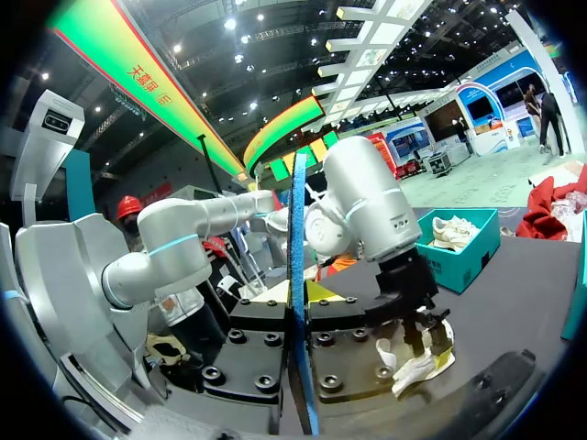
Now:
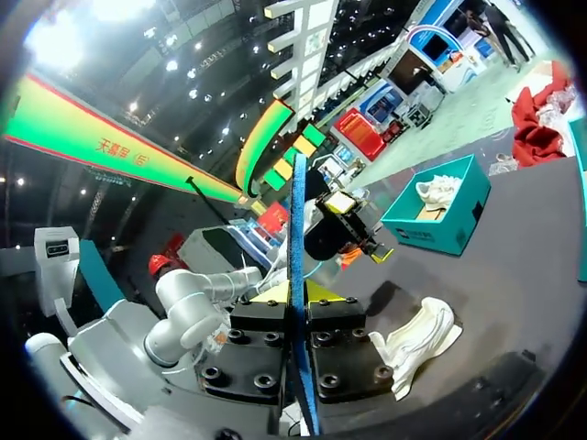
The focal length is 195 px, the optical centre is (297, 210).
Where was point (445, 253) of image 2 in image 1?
[446, 288]
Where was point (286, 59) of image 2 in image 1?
[337, 62]
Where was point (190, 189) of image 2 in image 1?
[198, 146]
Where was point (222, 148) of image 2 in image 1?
[243, 121]
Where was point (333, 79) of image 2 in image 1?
[372, 99]
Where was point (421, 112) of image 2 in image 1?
[443, 161]
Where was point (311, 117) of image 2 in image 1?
[337, 126]
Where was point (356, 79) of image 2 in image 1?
[393, 107]
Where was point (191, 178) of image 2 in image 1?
[203, 136]
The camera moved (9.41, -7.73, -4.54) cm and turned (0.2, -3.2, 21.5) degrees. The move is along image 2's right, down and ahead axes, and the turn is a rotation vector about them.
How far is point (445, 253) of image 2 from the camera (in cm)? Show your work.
Match in image 1: (446, 288)
Lens distortion: too large to triangulate
Estimated depth ≈ 45.8 cm
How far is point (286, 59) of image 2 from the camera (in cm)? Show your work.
Match in image 1: (337, 62)
Lens distortion: too large to triangulate
Estimated depth ≈ 579.1 cm
